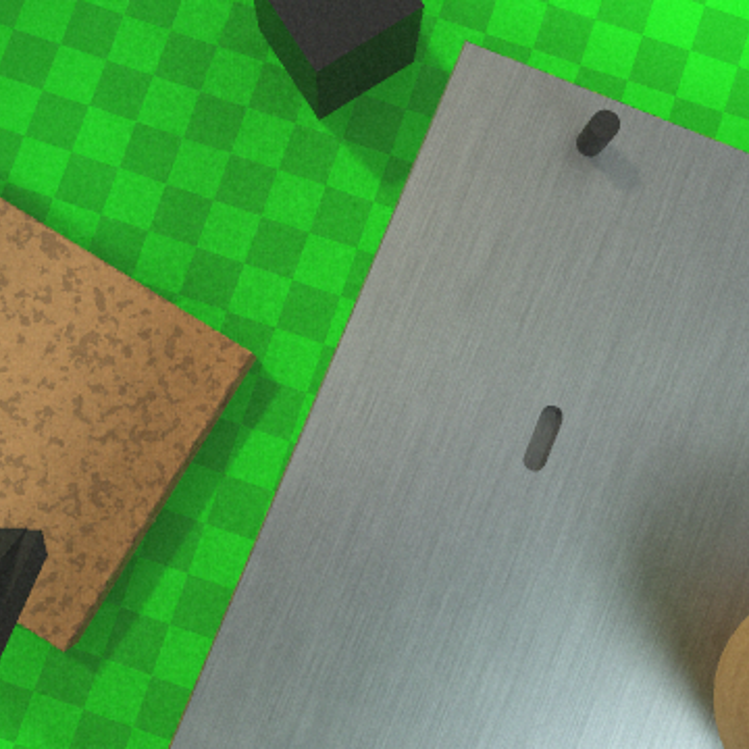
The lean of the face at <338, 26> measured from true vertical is 90 deg.
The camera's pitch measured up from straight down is 6 deg.
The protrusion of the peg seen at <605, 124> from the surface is 1.0 cm.
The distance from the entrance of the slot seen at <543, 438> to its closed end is 0.5 cm.
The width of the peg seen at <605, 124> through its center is 0.6 cm.
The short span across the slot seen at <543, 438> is 0.4 cm.
